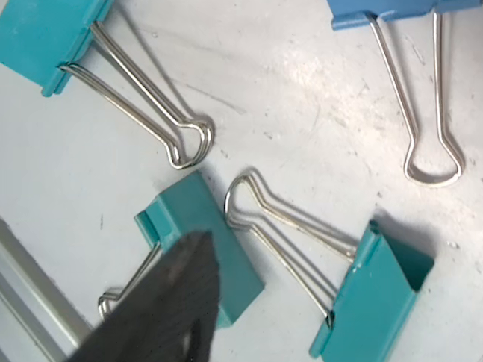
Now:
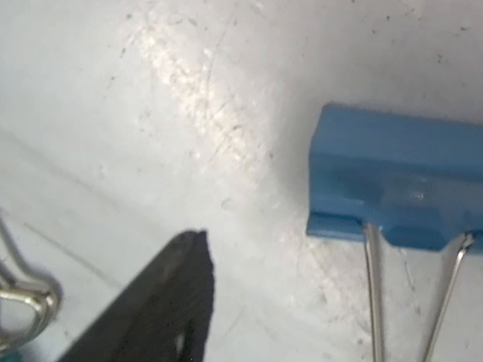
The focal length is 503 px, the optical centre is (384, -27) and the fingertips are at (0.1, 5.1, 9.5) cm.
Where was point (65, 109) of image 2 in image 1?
[192, 5]
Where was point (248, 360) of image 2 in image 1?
[330, 143]
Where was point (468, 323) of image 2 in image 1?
[469, 79]
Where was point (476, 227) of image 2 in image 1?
out of view
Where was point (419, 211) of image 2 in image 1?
[404, 0]
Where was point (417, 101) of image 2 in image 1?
out of view
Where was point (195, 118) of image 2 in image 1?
out of view
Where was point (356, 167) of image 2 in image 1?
out of view
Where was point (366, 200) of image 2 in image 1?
[367, 2]
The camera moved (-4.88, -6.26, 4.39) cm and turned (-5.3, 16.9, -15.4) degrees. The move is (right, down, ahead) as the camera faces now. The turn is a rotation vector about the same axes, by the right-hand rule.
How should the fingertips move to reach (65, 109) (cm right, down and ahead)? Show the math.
In image 1: (192, 5)
Lens distortion: small
Corrected for the turn = (192, 5) rotated by (5.3, -16.9, 15.4) degrees = (-1, -124)
Shift in y = -124 - 109 = -233 px
Pixels from centre = -124 - (-27) = -97 px
Depth = (focal length * move down - pixels from centre * move ahead) / shift = (503 * (-6.26) - (-97) * 4.39) / (-233) = (-3148.78 - (-425.83)) / (-233) = -2722.95 / (-233) = 11.7 cm
Right of the camera: about -7.4 cm
Down from the camera: about 2.9 cm
From the fingertips = (right, down, depth) - fingertips = (-7.4, 2.9, 11.7) - (0.1, 5.1, 9.5) = (-7.5, -2.2, 2.2) cm
If I closed now, would that point be between the fingertips? no
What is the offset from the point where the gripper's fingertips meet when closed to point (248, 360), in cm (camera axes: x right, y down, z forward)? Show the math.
In image 1: (330, 143)
Lens distortion: small
Corrected for the turn = (330, 143) rotated by (5.3, -16.9, 15.4) degrees = (134, 64)
Shift in y = 64 - 360 = -296 px
Pixels from centre = 64 - (-27) = 91 px
Depth = (focal length * move down - pixels from centre * move ahead) / shift = (503 * (-6.26) - 91 * 4.39) / (-296) = (-3148.78 - 399.49) / (-296) = -3548.27 / (-296) = 12.0 cm
Right of the camera: about -3.2 cm
Down from the camera: about 8.6 cm
From the fingertips = (right, down, depth) - fingertips = (-3.2, 8.6, 12.0) - (0.1, 5.1, 9.5) = (-3.3, 3.5, 2.5) cm
If I closed now, would that point be between the fingertips? no
